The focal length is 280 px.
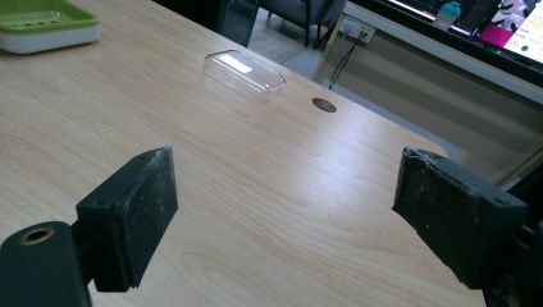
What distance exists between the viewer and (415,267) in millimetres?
276

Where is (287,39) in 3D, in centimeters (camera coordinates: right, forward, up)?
(17.8, 299.9, 123.4)

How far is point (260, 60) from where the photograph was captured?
560 millimetres

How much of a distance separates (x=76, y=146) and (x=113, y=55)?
0.216 m

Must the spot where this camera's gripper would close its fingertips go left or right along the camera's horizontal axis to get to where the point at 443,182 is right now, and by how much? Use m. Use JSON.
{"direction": "right", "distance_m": 0.040}

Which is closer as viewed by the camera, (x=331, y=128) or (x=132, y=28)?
(x=331, y=128)

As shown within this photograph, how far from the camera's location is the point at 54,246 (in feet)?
0.178

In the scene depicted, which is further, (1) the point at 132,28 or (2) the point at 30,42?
(1) the point at 132,28

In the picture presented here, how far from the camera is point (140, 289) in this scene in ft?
0.601

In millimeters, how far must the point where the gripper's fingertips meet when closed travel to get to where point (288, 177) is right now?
213

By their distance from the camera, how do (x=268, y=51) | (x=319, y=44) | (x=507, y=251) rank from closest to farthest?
(x=507, y=251) < (x=268, y=51) < (x=319, y=44)

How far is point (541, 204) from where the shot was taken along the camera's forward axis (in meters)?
1.135

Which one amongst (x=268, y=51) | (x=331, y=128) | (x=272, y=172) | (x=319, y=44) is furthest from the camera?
(x=319, y=44)

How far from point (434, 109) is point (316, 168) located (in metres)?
1.465

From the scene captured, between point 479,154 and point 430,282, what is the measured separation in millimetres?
1633

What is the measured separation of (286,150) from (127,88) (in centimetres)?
22.1

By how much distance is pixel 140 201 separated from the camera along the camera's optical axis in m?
0.070

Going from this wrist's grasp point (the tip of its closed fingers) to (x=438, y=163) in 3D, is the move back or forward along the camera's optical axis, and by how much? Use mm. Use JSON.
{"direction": "back", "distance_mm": 29}

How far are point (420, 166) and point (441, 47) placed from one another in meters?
1.607

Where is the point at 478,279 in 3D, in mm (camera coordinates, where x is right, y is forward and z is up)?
(53, 70, -32)

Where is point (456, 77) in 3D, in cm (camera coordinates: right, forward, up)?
(95.1, 141.6, 38.9)

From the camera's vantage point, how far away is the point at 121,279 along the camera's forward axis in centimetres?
6.5

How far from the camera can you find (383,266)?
264mm

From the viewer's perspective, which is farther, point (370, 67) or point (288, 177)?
point (370, 67)

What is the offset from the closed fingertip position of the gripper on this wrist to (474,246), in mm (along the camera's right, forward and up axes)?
(42, -43, -17)

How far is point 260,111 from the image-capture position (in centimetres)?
42.0

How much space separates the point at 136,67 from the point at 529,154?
73.99 inches
